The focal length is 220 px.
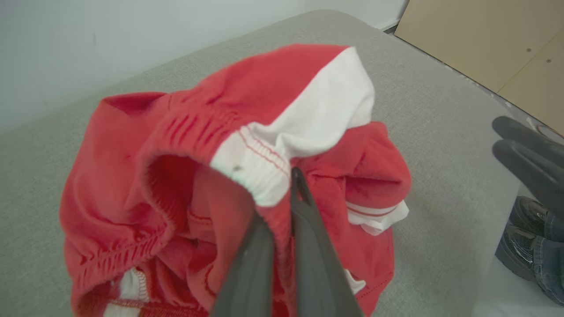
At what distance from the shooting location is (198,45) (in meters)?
0.493

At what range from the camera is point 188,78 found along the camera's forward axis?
28.9 centimetres

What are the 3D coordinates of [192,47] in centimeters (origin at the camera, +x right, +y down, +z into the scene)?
(-20.7, -28.2, 48.6)

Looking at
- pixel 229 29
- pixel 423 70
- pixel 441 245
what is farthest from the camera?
pixel 229 29

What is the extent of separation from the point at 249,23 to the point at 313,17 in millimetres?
188

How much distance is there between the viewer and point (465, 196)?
265 millimetres

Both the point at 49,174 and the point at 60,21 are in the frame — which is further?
the point at 60,21

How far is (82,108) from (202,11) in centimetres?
34.7

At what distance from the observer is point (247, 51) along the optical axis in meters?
0.339

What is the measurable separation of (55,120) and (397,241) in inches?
15.57

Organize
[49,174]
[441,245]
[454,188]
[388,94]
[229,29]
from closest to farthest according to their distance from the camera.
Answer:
[49,174] < [441,245] < [454,188] < [388,94] < [229,29]

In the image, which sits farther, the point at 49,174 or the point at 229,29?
the point at 229,29

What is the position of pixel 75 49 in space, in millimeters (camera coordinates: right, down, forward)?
(-354, -205, 344)

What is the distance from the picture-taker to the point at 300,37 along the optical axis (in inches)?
15.16

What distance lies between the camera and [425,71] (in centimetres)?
39.1

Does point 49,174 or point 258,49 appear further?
point 258,49

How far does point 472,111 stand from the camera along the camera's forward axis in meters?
0.353

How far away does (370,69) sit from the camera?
356mm

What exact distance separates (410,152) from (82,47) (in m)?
0.552

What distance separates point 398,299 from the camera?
192 mm

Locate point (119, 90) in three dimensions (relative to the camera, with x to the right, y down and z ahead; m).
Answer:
(-0.206, -0.100, 0.264)

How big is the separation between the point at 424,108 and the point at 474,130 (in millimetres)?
91

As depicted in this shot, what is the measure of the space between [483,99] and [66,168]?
0.620 metres
